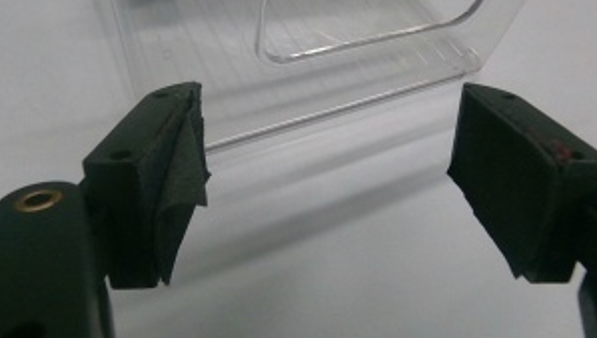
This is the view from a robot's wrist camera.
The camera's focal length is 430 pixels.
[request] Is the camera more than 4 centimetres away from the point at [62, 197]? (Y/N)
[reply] Y
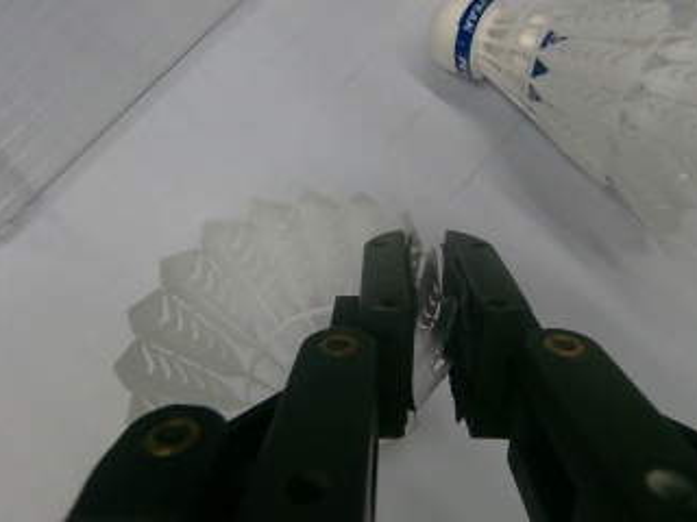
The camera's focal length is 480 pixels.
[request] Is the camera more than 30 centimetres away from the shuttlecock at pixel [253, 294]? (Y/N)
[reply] N
